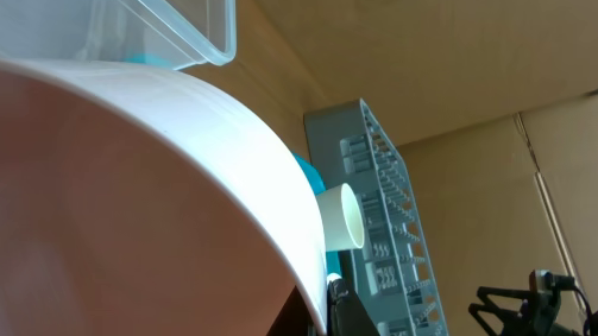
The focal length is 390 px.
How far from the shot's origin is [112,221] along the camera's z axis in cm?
13.0

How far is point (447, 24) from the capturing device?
2.292 feet

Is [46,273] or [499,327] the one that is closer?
[46,273]

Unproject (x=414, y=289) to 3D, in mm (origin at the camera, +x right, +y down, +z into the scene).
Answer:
(274, 287, 904)

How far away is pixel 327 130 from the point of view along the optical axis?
2.122ft

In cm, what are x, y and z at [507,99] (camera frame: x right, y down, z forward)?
(56.7, -18.8, 100.8)

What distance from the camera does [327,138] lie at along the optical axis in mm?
644

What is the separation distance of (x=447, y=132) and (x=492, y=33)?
0.478 m

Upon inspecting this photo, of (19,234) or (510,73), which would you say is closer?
(19,234)

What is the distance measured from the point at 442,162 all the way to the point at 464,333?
49.7 centimetres

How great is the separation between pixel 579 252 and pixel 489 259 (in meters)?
0.230

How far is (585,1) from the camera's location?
0.679 metres

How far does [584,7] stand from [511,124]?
0.485m

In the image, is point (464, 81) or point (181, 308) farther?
point (464, 81)

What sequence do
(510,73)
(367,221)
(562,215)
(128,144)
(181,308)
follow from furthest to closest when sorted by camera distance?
(562,215), (510,73), (367,221), (181,308), (128,144)

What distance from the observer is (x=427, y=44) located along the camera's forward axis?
0.749 metres

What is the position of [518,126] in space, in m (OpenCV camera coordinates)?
(0.669, -0.126, 1.125)

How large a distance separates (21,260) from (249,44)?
453 mm

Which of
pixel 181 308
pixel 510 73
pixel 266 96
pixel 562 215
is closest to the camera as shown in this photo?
pixel 181 308

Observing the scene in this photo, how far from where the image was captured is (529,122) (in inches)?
43.93

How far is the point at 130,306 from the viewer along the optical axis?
0.440 ft

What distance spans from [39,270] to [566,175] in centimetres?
124.8

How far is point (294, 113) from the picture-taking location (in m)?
0.628
